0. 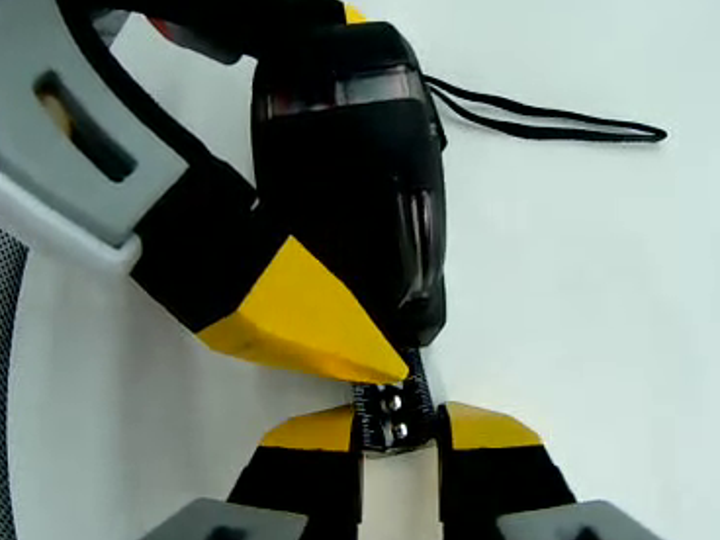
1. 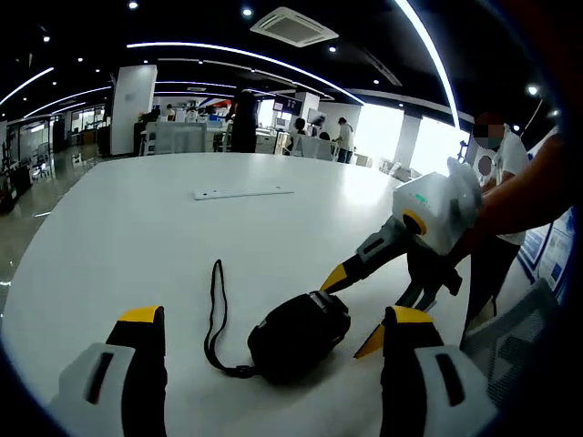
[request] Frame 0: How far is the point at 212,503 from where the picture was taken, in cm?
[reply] 6.4
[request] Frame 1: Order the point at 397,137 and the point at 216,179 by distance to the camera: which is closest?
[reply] point at 216,179
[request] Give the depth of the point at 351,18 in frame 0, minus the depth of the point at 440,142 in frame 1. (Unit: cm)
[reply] -352.1
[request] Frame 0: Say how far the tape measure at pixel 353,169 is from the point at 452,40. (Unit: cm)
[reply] 17.8
